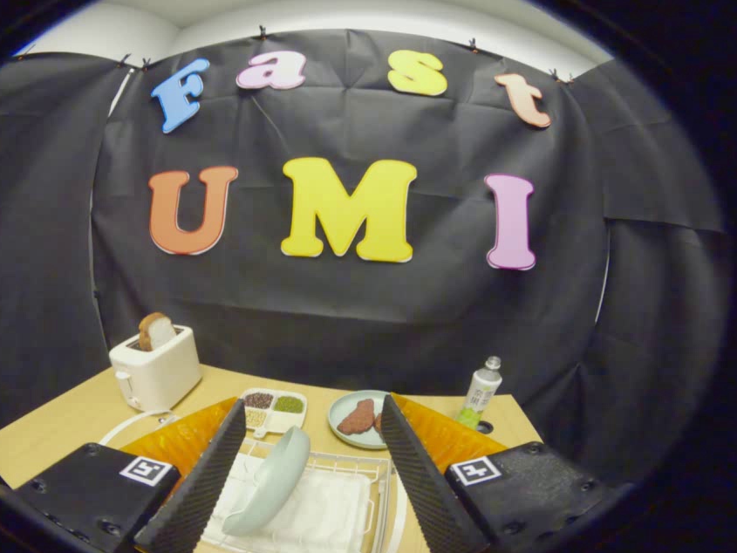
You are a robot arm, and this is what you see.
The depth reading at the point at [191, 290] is 72.2 cm.
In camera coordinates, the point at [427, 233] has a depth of 73.8 cm.
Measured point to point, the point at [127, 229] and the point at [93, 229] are 16.9 cm apart.
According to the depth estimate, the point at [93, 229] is 60.3 cm from the camera.
